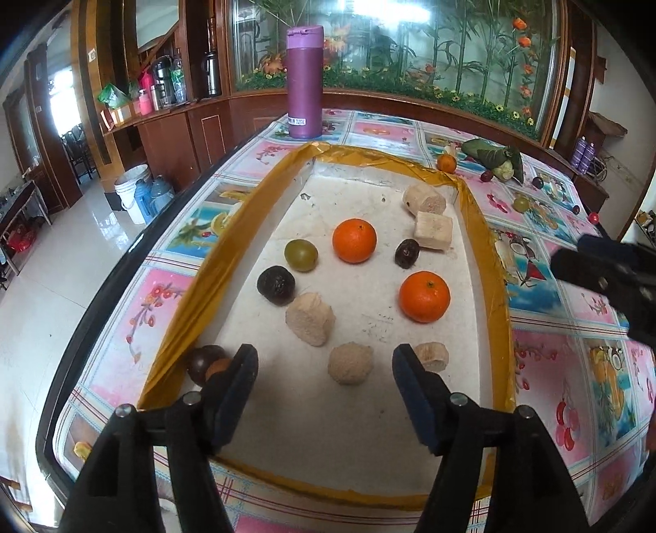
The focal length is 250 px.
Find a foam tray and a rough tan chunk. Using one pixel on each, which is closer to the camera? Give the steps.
Foam tray: at (263, 193), depth ≈ 18.9 cm
Rough tan chunk: at (349, 363), depth ≈ 13.1 cm
Comparison: 13.1 < 18.9
Closer: rough tan chunk
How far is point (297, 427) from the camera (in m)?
0.122
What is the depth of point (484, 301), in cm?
16.0
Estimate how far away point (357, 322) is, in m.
0.166
